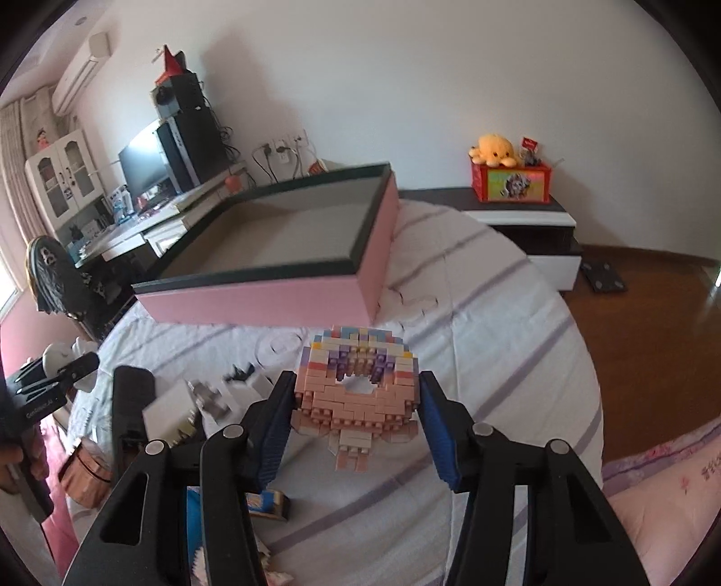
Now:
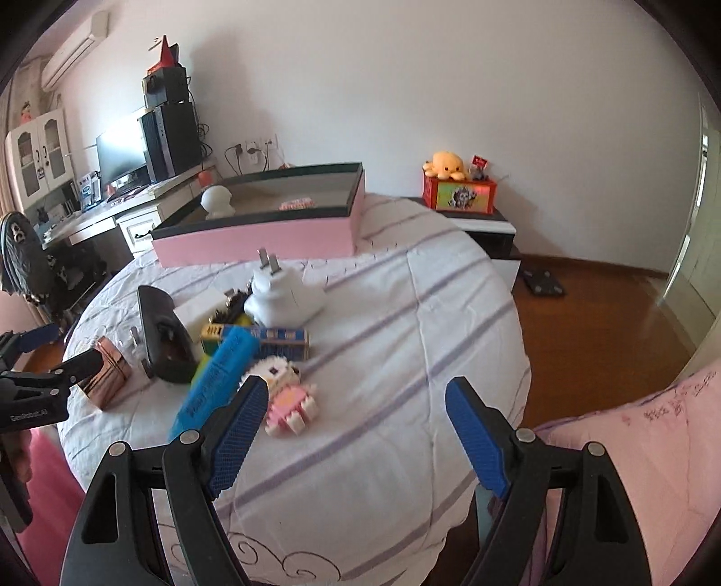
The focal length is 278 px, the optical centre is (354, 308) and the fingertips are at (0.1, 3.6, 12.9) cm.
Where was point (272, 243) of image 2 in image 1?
[262, 306]
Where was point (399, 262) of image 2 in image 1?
[441, 343]
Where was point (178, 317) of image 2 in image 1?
[147, 424]
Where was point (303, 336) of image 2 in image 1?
[274, 499]
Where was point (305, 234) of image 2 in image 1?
[301, 297]
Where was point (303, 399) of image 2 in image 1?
out of view
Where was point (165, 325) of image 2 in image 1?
[133, 436]
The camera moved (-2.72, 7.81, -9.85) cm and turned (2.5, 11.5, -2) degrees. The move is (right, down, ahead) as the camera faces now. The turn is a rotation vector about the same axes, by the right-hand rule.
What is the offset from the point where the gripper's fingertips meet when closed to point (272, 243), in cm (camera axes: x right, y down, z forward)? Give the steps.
In image 1: (262, 306)
Lens distortion: small
With the camera's turn undone = (262, 306) rotated by (-2.5, -11.5, 2) degrees = (195, 314)
Shift in x = 195 - 272 = -77 px
Pixels from centre = 195 - 354 = -159 px
Depth = (focal length * move right - pixels from centre * move ahead) / shift = (278 * (-2.72) - (-159) * (-9.85)) / (-77) = (-756.16 - 1566.15) / (-77) = -2322.31 / (-77) = 30.2 cm
Right of the camera ≈ -9.4 cm
Down from the camera ≈ -7.5 cm
From the fingertips = (right, down, depth) - fingertips = (-9.4, -7.5, 30.2) - (0.1, 3.6, 12.9) = (-9.5, -11.1, 17.3) cm
Would closing now pinch that exact spot? no
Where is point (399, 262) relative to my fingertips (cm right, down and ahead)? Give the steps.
In image 1: (441, 343)
Lens distortion: small
With the camera's turn undone = (441, 343) rotated by (-2.5, -11.5, 2) degrees = (382, 356)
Shift in y = 356 - 262 = 94 px
Pixels from centre = 356 - 308 = 48 px
Depth = (focal length * move down - pixels from centre * move ahead) / shift = (278 * 7.81 - 48 * (-9.85)) / 94 = (2171.18 - (-472.8)) / 94 = 2643.98 / 94 = 28.1 cm
Right of the camera = (x - centre x) * depth / focal length = (399 - 354) * 28.1 / 278 = 4.5 cm
Down from the camera = (y - centre y) * depth / focal length = (262 - 308) * 28.1 / 278 = -4.6 cm
From the fingertips = (right, down, depth) - fingertips = (4.5, -4.6, 28.1) - (0.1, 3.6, 12.9) = (4.4, -8.2, 15.2) cm
Would closing now pinch that exact spot? no
